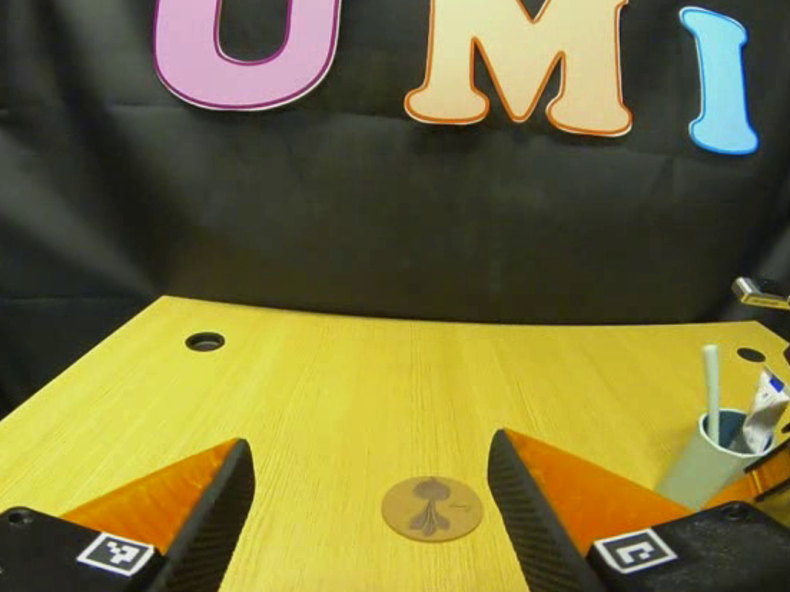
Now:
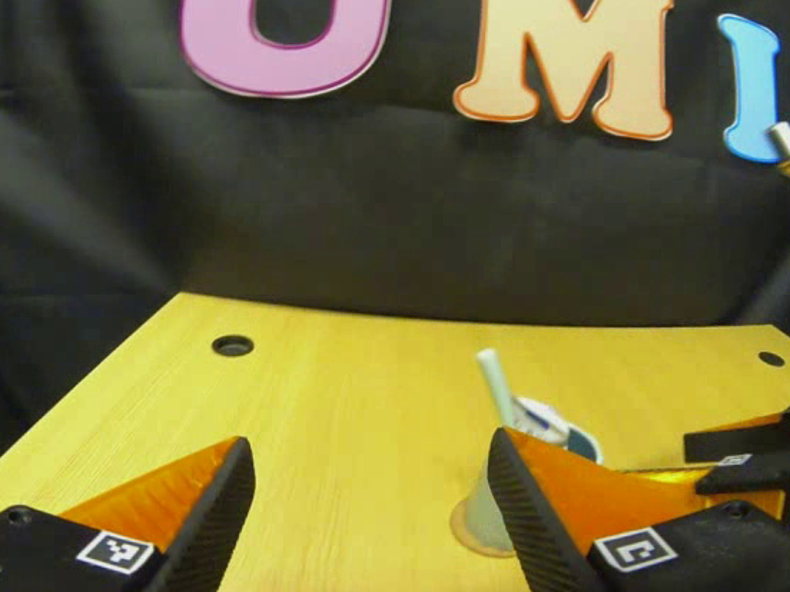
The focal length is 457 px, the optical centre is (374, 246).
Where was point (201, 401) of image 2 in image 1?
[169, 388]
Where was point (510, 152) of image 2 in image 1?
[464, 153]
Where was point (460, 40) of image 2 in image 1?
[410, 49]
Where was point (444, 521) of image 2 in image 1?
[380, 501]
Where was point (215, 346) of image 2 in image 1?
[189, 343]
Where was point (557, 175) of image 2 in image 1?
[513, 174]
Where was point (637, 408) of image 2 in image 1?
[608, 406]
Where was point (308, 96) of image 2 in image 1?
[268, 108]
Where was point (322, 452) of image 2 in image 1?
[273, 435]
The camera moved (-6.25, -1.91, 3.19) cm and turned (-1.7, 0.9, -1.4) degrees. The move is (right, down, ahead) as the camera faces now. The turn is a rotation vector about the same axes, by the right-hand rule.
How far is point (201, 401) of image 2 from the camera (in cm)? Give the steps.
Same point in image 1: (169, 388)
Lens distortion: too large to triangulate
Depth: about 42.4 cm
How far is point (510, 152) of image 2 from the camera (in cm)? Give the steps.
Same point in image 1: (464, 153)
Lens distortion: too large to triangulate
Depth: about 58.7 cm
